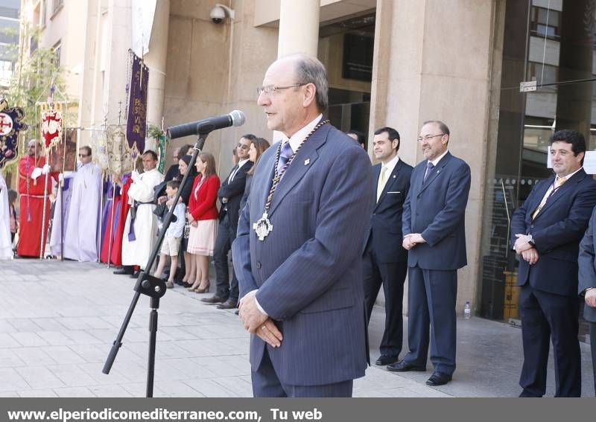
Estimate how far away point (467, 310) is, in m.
9.64
